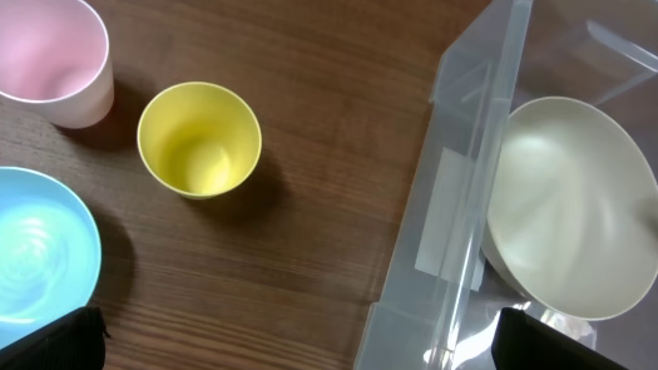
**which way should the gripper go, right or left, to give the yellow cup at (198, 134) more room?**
right

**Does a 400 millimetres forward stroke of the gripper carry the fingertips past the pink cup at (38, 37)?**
yes

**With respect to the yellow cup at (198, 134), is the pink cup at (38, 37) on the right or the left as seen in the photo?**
left

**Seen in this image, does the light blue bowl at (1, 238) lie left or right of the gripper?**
left

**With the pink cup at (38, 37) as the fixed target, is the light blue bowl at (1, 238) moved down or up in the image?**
up

